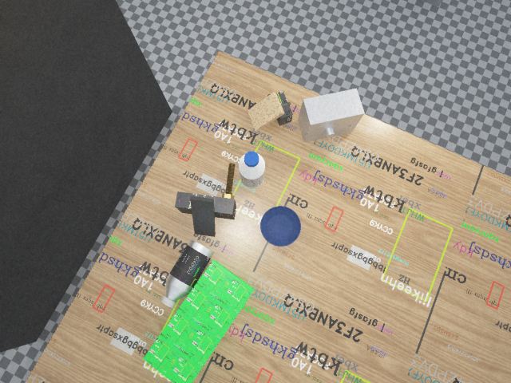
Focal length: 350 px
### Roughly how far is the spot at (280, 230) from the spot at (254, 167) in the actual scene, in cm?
18 centimetres.

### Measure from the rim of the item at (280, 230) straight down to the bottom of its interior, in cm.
2 centimetres.

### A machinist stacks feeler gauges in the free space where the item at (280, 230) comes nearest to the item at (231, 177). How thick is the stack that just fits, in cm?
8 centimetres.

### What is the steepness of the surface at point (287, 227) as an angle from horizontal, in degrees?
0 deg.

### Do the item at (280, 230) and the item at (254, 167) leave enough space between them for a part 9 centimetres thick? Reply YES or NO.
NO.

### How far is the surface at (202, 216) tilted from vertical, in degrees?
27 deg.

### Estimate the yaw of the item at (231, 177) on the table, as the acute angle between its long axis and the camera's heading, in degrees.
6 deg.

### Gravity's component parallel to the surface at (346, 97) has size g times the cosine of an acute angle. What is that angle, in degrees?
90 deg.

